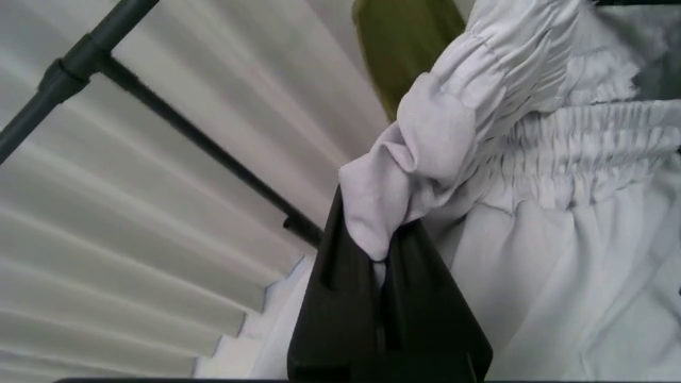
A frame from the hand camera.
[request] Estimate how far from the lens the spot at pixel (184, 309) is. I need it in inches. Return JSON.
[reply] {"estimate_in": 57.2}
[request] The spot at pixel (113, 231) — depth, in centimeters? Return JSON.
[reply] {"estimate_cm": 116.1}
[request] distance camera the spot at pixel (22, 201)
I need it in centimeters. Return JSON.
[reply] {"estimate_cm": 98.6}
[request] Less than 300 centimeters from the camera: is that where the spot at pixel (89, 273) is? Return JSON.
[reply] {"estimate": true}
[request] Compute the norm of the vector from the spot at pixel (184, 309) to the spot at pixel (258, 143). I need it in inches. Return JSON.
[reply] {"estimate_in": 31.5}
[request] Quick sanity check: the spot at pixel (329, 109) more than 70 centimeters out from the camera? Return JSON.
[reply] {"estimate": true}
